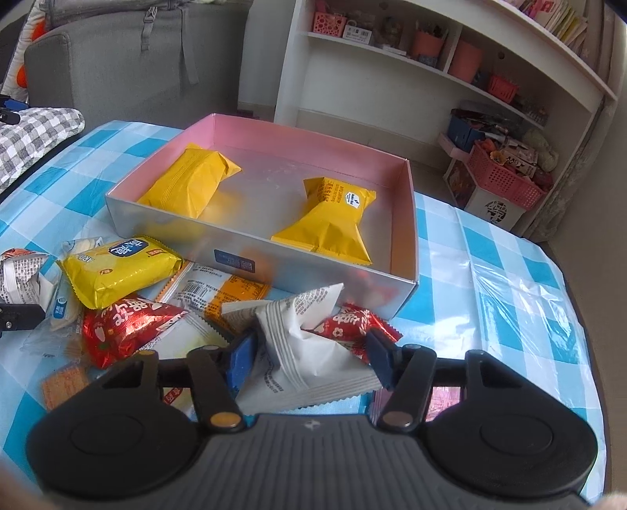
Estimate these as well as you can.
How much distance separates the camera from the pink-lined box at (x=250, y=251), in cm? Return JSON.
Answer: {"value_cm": 19.2}
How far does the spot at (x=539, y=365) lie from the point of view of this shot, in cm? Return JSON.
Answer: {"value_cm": 20.9}
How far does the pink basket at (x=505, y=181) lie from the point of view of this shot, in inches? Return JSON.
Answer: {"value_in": 30.7}
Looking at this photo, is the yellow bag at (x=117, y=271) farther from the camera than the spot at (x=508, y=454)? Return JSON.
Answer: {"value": true}
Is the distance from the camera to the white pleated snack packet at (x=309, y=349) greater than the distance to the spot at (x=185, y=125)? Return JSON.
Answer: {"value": false}
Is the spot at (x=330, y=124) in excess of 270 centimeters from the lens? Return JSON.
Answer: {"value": false}
